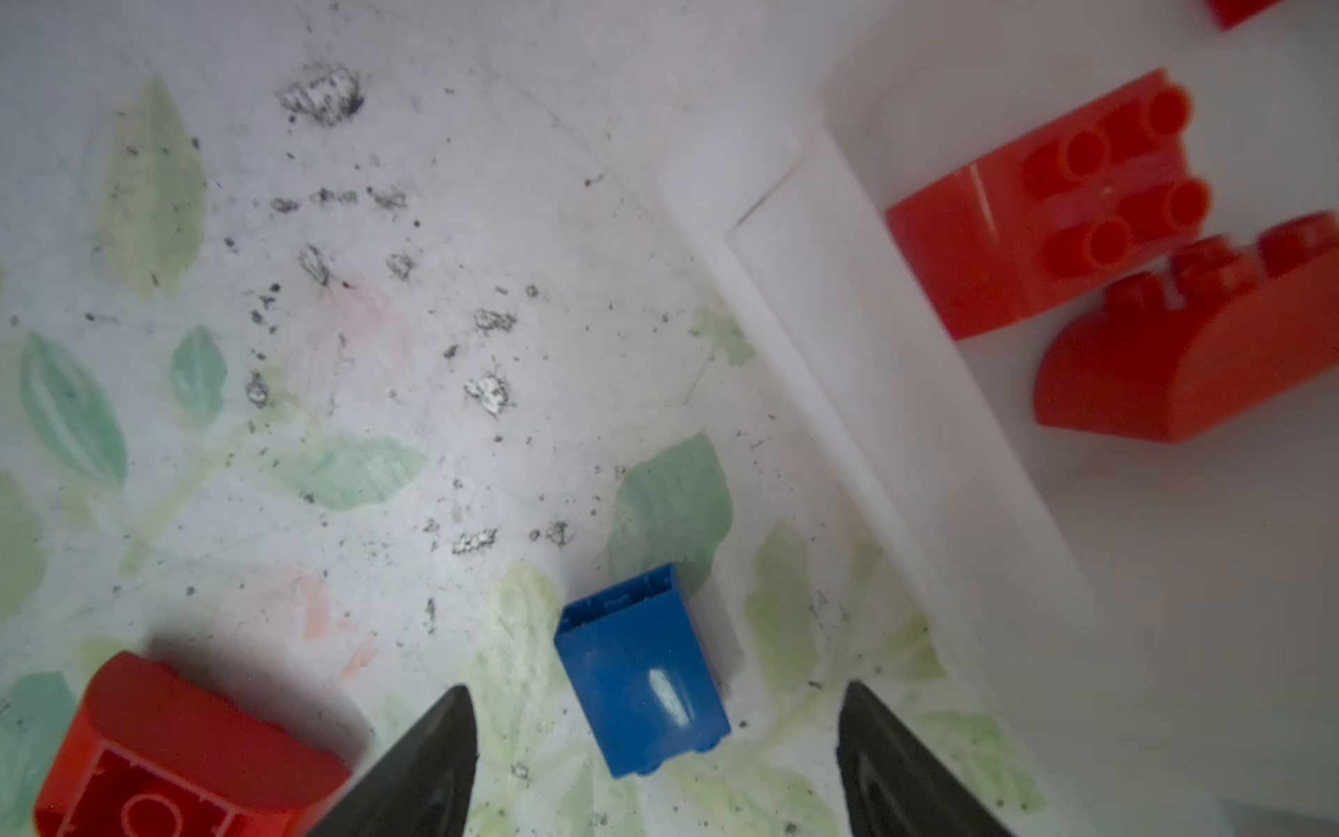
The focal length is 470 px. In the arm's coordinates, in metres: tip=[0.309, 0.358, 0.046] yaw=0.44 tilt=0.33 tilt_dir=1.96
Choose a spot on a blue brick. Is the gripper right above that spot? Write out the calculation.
Blue brick: pixel (644, 669)
Where the gripper would land: (659, 640)
Error right in the picture ≈ -0.003 m
Error up in the picture ≈ -0.007 m
Picture right, in the arm's axes = (cos(yaw), sin(yaw)) = (cos(0.44), sin(0.44)) = (0.905, 0.426)
Picture up, in the arm's axes = (-sin(yaw), cos(yaw)) = (-0.426, 0.905)
Move = error right × picture right + error up × picture up = -0.003 × (0.905, 0.426) + (-0.007) × (-0.426, 0.905) = (0.000, -0.008) m
Goal = tip + move = (0.309, 0.358) + (0.000, -0.008) = (0.309, 0.350) m
Length of the move = √(0.000² + (-0.008)²) = 0.008 m
Lined up (within 0.02 m)? 0.008 < 0.02, so yes
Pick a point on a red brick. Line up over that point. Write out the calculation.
Red brick: pixel (181, 752)
Where the gripper would land: (659, 640)
Error right in the picture ≈ -0.115 m
Error up in the picture ≈ -0.024 m
Picture right, in the arm's axes = (cos(yaw), sin(yaw)) = (cos(0.44), sin(0.44)) = (0.905, 0.426)
Picture up, in the arm's axes = (-sin(yaw), cos(yaw)) = (-0.426, 0.905)
Move = error right × picture right + error up × picture up = -0.115 × (0.905, 0.426) + (-0.024) × (-0.426, 0.905) = (-0.094, -0.071) m
Goal = tip + move = (0.309, 0.358) + (-0.094, -0.071) = (0.215, 0.287) m
Length of the move = √((-0.094)² + (-0.071)²) = 0.118 m
Lined up to begin with (within 0.02 m)? 0.118 ≥ 0.02, so no
